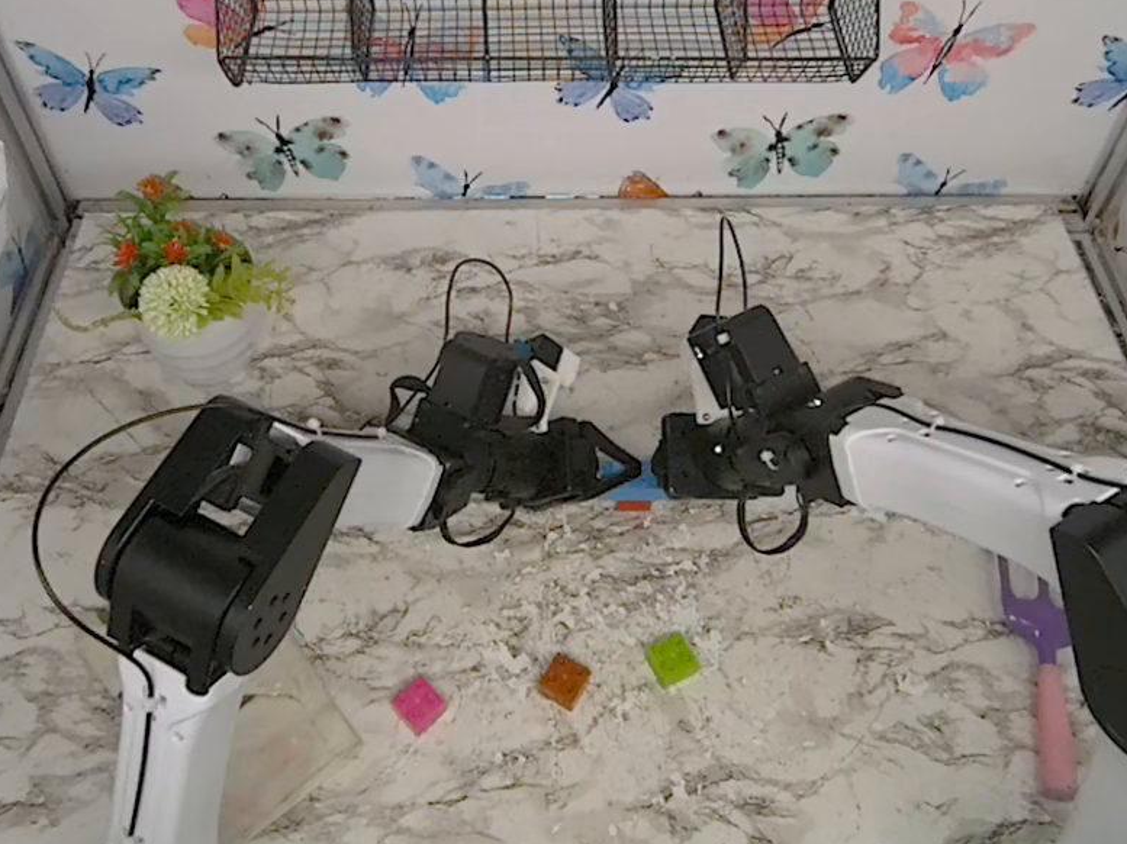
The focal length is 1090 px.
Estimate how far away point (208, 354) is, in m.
1.04
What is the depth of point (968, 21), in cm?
110.0
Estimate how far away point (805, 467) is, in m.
0.70
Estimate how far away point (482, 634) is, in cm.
92.0
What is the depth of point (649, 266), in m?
1.19
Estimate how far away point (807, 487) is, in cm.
71.3
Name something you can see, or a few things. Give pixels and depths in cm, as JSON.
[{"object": "pink lego brick", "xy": [419, 705], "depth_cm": 86.3}, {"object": "orange lego brick", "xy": [563, 680], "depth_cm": 87.5}, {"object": "flower plant white pot", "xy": [195, 290], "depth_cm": 93.9}, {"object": "green lego brick", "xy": [673, 662], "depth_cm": 89.1}]
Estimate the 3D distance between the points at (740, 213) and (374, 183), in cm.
41.8
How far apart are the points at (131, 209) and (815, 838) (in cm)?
77.8
